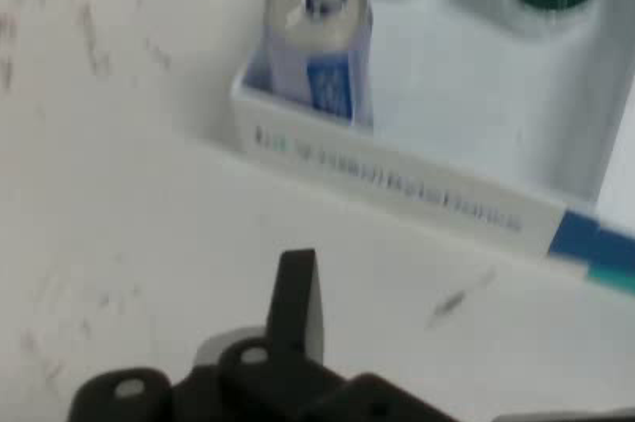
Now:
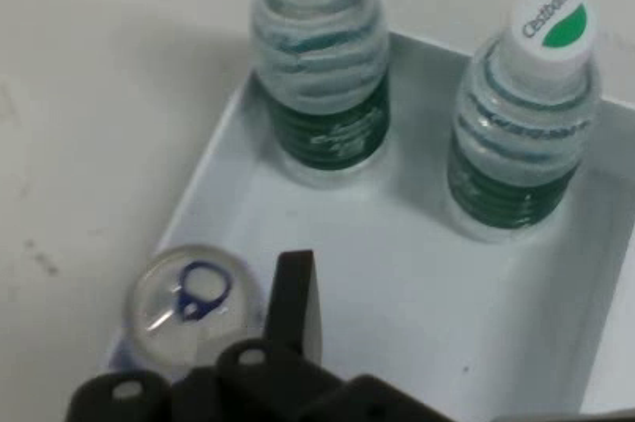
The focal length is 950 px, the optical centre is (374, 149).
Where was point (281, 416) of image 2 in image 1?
on the gripper
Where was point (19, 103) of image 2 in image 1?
out of view
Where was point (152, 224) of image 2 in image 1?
[247, 26]
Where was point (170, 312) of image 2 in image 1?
[299, 11]
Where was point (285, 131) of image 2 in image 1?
out of view
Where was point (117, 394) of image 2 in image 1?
on the gripper
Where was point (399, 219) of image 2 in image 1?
[458, 21]
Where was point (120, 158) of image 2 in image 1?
out of view
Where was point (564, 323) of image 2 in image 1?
[600, 97]
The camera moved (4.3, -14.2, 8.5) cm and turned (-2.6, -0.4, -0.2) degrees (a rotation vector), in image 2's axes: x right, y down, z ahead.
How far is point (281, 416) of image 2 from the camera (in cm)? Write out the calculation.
Match in image 1: it moves with the camera, so can't triangulate
Depth ≈ 12.1 cm
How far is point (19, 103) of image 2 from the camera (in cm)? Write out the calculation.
Match in image 1: out of view, so can't triangulate
Depth ≈ 52.9 cm
